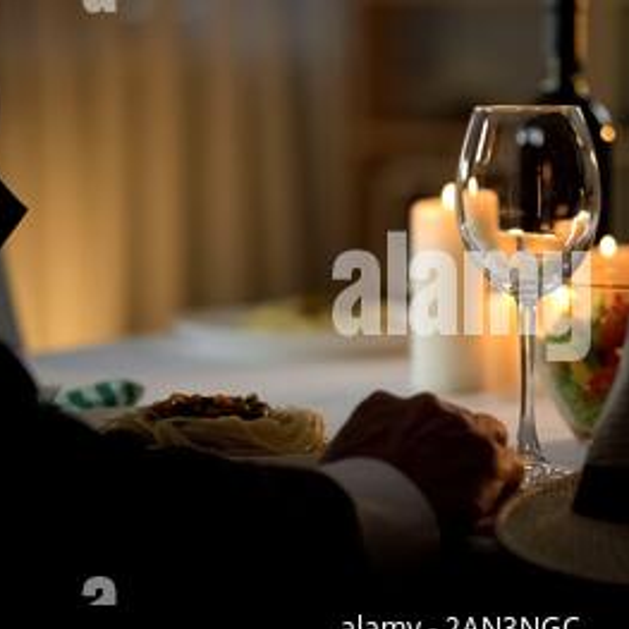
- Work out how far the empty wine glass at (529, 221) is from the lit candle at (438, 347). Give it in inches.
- Around 17.0 inches, point to point.
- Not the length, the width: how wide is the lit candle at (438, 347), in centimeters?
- 5.8 centimeters wide.
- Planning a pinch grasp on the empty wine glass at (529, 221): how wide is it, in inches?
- 3.4 inches, roughly.
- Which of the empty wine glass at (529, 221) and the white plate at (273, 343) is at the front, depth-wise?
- Going with the empty wine glass.
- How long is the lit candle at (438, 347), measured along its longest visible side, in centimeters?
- It comes to about 16.3 centimeters.
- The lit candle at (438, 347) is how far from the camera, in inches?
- It's roughly 83.7 inches from the lens.
